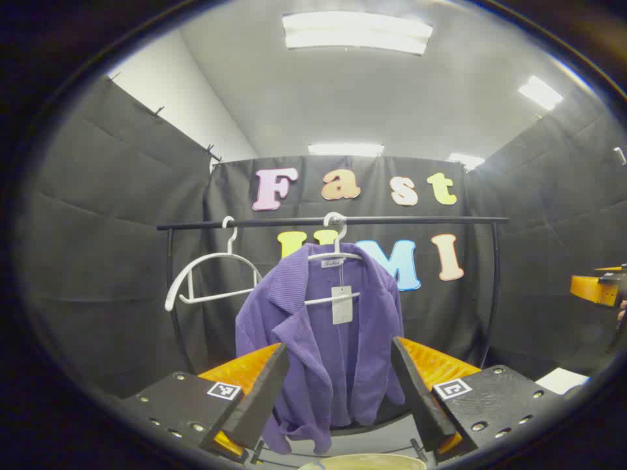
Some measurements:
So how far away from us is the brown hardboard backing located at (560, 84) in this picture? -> I can't tell, because I don't see any brown hardboard backing.
What's the range from the camera to the pale tag located at (341, 304)? -> It's roughly 434 mm from the lens.
Give a pixel on the black rail, and its distance along the optical axis in millimeters. -> (334, 222), 455 mm
